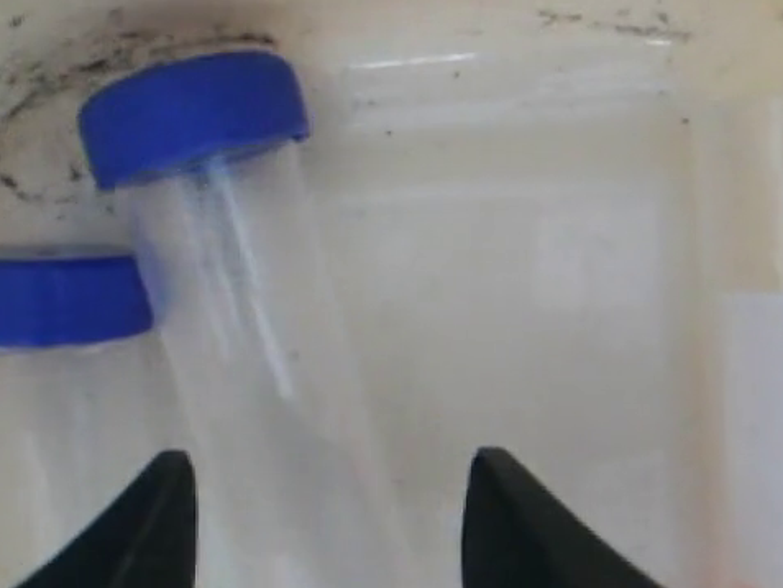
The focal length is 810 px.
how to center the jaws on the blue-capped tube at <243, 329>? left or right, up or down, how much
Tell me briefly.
Slide 0.6 inches left and 0.5 inches up.
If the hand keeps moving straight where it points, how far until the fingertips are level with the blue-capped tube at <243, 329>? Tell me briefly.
Still 1.4 inches.
